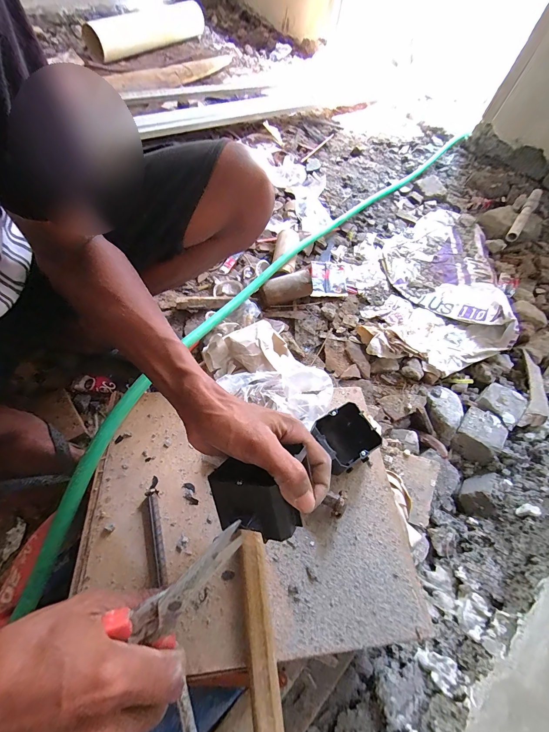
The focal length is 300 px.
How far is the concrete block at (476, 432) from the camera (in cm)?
58.4
